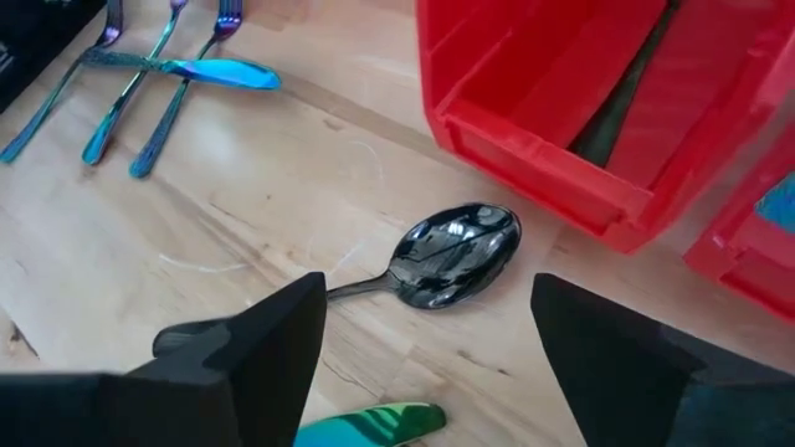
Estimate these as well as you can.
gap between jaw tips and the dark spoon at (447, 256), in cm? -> 7.6 centimetres
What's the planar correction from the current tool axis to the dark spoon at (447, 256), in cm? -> right by 1.3 centimetres; down by 2.3 centimetres
